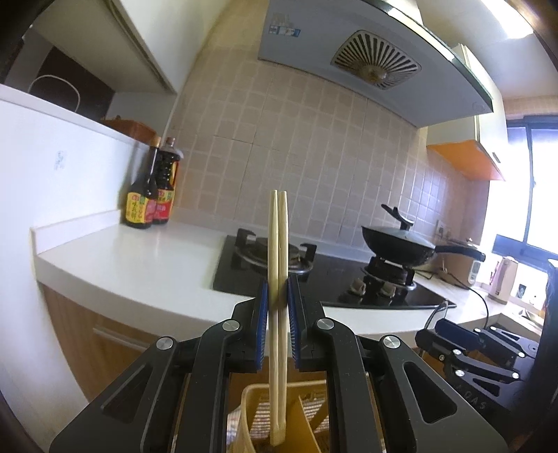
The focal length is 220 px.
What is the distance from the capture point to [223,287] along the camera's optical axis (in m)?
0.348

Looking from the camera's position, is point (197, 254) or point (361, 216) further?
point (361, 216)

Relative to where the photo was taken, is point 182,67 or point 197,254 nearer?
point 197,254

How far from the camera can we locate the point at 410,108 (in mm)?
769

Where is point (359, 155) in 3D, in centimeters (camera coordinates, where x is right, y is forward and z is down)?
(35.8, 86.9, -33.9)

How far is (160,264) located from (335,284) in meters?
0.397

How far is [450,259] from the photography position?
890 mm

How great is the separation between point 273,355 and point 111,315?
0.890 ft

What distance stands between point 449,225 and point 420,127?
646 mm

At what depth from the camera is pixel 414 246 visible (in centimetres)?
54.2

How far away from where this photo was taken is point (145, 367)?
0.053 metres

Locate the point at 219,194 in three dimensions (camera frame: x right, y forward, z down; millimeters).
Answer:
(-228, 801, -143)

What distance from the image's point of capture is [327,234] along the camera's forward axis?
0.909 m

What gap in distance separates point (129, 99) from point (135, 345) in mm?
924

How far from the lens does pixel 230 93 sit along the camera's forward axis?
72.6 centimetres

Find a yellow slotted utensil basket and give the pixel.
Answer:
(251, 411)

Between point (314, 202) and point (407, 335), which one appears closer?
point (407, 335)

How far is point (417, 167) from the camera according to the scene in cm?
93.7
